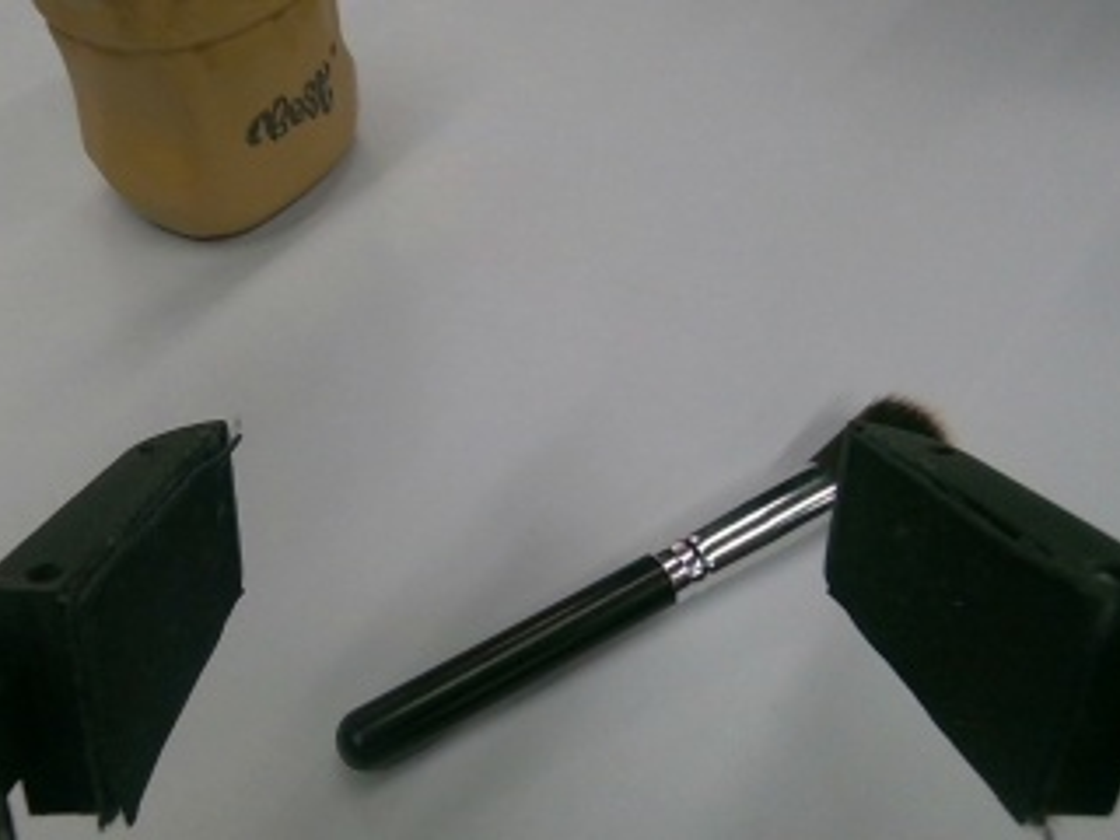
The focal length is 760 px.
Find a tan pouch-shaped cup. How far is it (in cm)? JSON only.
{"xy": [215, 78], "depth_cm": 19.1}
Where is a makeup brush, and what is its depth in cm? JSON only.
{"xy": [407, 719], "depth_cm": 14.6}
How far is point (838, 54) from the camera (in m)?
0.277
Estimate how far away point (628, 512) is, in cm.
17.7
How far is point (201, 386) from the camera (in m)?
0.201
